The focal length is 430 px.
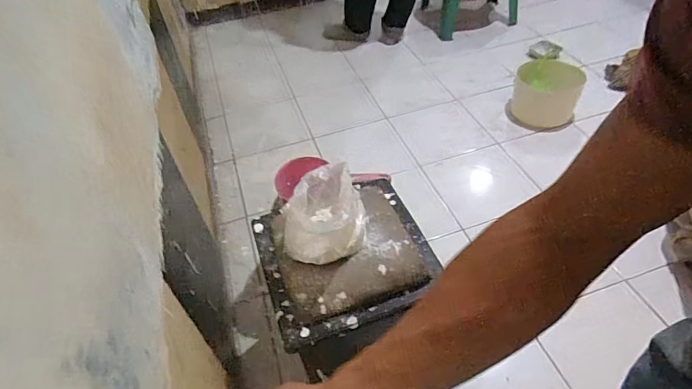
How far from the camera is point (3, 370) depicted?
0.253 m

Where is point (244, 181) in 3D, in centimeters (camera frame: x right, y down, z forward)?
(-32.7, -4.2, 138.1)

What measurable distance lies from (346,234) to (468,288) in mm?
352

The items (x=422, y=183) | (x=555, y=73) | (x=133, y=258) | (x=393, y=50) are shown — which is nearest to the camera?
(x=133, y=258)

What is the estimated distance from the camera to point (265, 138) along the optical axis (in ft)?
5.962

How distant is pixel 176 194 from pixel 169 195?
16 millimetres

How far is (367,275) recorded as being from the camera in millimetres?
698

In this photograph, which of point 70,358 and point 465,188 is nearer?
point 70,358

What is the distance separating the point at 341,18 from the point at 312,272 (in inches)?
67.21

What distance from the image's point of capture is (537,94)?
1558mm

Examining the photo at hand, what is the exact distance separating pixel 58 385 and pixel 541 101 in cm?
163.4

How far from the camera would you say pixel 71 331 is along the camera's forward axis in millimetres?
342

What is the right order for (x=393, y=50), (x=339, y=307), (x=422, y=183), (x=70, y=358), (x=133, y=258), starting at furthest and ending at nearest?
1. (x=393, y=50)
2. (x=422, y=183)
3. (x=339, y=307)
4. (x=133, y=258)
5. (x=70, y=358)

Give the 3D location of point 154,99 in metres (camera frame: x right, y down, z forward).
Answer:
(-0.415, -0.207, 0.932)

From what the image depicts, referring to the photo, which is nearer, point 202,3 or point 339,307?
point 339,307

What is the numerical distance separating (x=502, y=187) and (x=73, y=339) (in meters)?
1.361

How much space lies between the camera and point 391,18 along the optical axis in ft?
7.072

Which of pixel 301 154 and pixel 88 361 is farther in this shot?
pixel 301 154

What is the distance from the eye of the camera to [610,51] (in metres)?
2.405

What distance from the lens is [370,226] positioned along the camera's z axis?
764mm

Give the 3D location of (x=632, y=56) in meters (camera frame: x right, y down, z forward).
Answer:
(1.139, -0.548, 1.707)

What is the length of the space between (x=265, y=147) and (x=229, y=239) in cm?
68.9

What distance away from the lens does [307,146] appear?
153.1 cm
